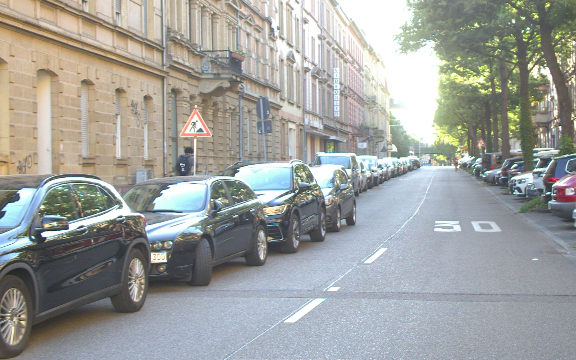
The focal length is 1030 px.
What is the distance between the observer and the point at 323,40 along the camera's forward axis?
75483 mm

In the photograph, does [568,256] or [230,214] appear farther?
[568,256]

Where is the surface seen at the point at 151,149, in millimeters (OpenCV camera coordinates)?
(-4265, -834, 32444)

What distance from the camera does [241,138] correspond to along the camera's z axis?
1819 inches

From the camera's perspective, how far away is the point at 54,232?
29.9ft

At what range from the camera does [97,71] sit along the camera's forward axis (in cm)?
2759

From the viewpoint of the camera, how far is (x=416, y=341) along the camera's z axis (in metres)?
9.12

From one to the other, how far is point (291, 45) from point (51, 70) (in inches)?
1445

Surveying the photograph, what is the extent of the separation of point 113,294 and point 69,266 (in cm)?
136

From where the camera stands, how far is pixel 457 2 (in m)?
28.6

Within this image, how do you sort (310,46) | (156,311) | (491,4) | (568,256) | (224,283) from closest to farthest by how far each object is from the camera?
(156,311)
(224,283)
(568,256)
(491,4)
(310,46)

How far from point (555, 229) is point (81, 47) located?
12.6m

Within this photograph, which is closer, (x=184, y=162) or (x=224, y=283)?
(x=224, y=283)

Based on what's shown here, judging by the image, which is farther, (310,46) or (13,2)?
(310,46)

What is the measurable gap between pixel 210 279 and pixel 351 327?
3.62 meters

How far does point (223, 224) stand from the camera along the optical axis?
13.9 m

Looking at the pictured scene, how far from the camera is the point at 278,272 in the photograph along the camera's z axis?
49.6ft

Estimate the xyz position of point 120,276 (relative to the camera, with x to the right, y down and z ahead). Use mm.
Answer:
(-1693, 1013, 10510)

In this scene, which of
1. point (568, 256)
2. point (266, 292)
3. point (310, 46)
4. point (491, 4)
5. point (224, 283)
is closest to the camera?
point (266, 292)

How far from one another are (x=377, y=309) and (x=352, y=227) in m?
14.4

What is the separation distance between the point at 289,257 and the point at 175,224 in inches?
179

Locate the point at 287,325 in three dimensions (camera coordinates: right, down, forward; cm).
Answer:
(1, 144, 999)

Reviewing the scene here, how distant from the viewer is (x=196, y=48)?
37348 millimetres
